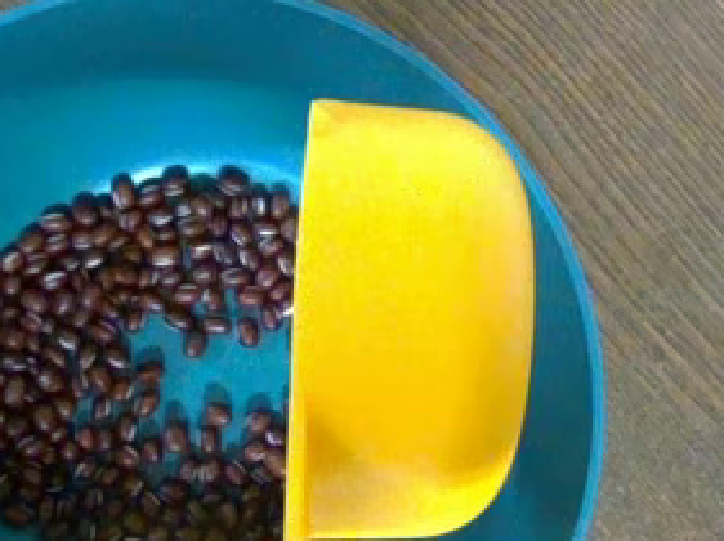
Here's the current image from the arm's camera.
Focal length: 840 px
The overall length of the yellow scoop near (413, 222) works out to 6 centimetres.
The depth of the bowl near (145, 73) is 19 centimetres.
Straight-line distance, the yellow scoop near (413, 222) to the bowl near (145, 73): 11 centimetres.
